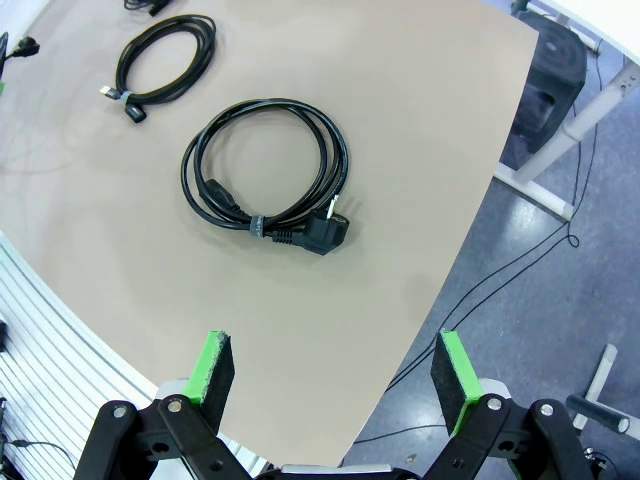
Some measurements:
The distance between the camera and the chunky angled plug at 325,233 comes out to 32 centimeters.
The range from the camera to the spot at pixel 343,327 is 33 centimeters.
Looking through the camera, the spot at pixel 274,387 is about 33 centimeters away.
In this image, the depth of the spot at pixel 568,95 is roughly 85 centimeters.
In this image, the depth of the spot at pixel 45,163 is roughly 41 centimeters.
